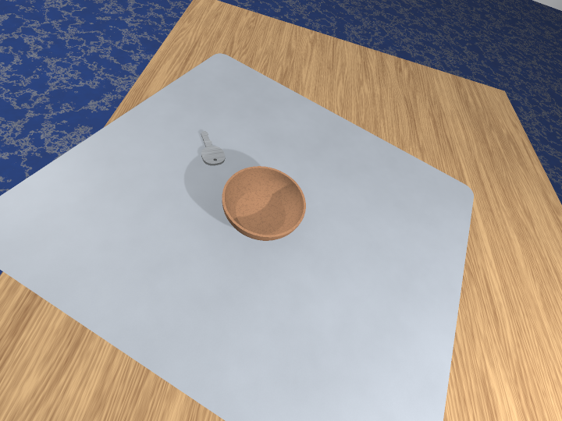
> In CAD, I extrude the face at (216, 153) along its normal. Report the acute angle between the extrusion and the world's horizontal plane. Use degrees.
90°
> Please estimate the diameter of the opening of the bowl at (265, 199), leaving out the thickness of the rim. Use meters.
0.078 meters
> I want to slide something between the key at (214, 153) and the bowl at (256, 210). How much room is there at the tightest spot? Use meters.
0.041 meters
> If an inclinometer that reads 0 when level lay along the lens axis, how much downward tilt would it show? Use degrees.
55°
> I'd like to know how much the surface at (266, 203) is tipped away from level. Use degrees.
0°
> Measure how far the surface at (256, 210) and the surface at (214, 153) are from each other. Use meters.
0.089 meters
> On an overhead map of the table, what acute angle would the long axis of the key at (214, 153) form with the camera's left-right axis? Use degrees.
67°
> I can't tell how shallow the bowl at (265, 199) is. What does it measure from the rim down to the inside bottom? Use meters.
0.023 meters
